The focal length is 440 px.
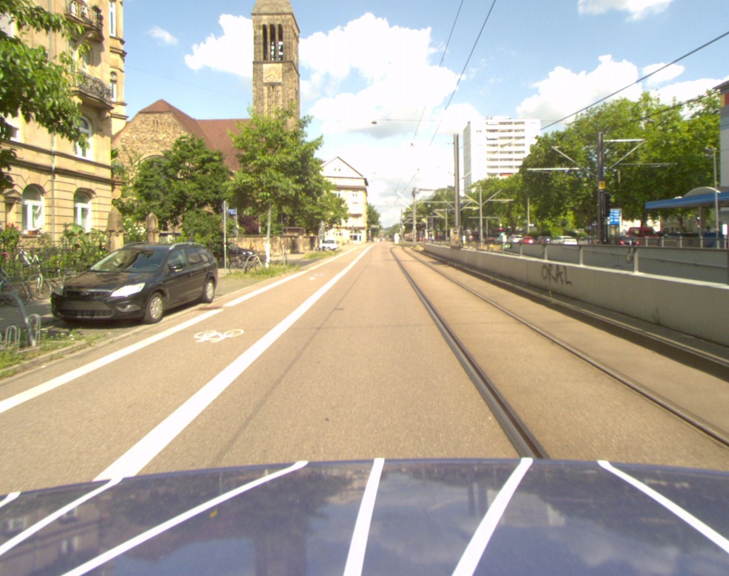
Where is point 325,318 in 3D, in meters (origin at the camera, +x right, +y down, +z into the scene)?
(-0.83, 0.60, 9.51)

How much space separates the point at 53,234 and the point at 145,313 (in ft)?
49.6

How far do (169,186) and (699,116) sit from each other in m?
66.5

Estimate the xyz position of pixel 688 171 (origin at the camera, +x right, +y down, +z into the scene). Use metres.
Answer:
(42.73, -15.36, 54.71)

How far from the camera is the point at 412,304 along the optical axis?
10911mm

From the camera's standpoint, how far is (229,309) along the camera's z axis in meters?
11.0

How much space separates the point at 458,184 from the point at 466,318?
1620 cm

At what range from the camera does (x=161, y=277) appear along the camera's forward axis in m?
8.98

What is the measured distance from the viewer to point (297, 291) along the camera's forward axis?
47.4ft

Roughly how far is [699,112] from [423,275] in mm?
65789

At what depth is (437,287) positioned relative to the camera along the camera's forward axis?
14.0m

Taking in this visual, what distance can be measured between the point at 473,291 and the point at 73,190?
19.1m

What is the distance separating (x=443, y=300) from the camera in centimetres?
1134

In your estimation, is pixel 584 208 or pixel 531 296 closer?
pixel 531 296

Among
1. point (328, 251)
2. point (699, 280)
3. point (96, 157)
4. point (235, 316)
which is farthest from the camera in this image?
point (328, 251)

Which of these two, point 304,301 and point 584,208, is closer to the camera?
point 304,301

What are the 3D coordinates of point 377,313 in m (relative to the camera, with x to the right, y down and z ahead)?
(0.30, 0.54, 9.90)

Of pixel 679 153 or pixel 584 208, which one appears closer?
pixel 679 153

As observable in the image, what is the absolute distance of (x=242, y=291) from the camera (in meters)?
14.4

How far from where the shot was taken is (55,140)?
534cm

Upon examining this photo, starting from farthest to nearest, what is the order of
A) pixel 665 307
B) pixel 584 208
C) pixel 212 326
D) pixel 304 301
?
pixel 584 208
pixel 304 301
pixel 212 326
pixel 665 307

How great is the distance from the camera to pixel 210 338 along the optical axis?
798 centimetres

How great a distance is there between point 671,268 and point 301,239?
34.7 m
